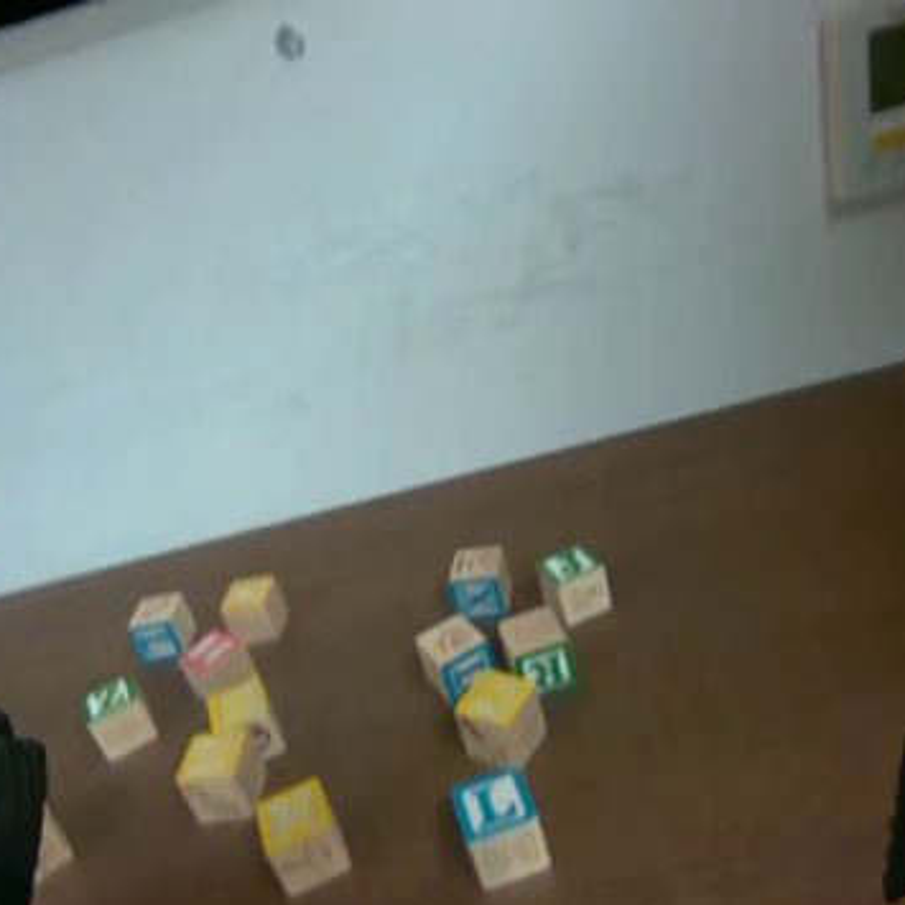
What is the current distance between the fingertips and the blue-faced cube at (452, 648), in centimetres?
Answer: roughly 36.0 centimetres
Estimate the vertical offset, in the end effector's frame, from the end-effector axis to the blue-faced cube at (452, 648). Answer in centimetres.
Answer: 21.0 centimetres down
